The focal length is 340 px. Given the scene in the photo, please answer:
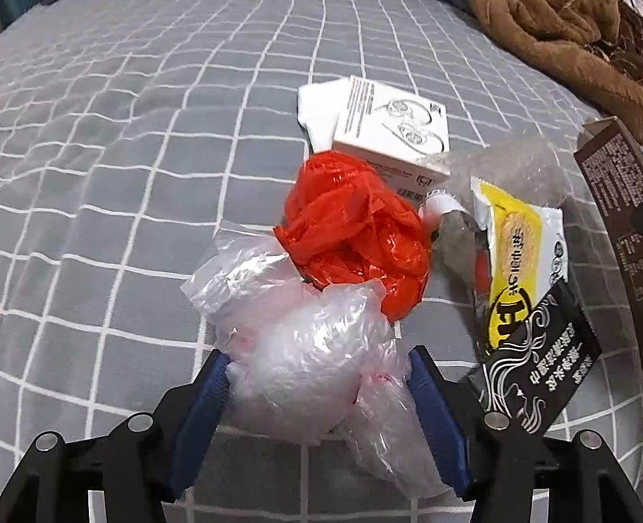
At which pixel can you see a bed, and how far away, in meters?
(97, 141), 0.211 meters

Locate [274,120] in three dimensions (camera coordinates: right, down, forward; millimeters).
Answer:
(-34, -104, 238)

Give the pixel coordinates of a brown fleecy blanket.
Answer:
(561,12)

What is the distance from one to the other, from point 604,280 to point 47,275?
0.388 metres

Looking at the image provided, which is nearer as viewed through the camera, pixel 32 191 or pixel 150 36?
pixel 32 191

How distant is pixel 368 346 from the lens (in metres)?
0.091

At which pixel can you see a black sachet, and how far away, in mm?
(544,359), 152 mm

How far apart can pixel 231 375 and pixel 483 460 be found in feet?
0.243

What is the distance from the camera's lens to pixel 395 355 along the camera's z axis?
0.319 ft

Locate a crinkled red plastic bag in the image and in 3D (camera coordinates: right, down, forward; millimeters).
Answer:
(357, 242), at (15, -8, 147)

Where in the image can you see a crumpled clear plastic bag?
(303, 370)

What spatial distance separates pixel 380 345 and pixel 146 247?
13.9 centimetres

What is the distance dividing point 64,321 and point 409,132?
0.220 meters

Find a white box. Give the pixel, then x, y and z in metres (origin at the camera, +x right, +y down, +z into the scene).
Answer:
(393, 135), at (0.042, -0.073, 0.189)

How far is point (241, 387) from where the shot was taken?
0.311 feet

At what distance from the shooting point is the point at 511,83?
0.375m

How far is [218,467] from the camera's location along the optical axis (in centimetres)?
12.0

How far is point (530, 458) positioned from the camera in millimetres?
55

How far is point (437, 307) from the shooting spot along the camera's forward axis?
178 millimetres

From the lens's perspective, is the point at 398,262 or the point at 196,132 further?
the point at 196,132

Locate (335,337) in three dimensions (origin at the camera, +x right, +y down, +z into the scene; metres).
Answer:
(0.004, 0.020, 0.090)

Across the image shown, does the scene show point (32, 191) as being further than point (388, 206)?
Yes

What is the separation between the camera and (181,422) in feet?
0.232
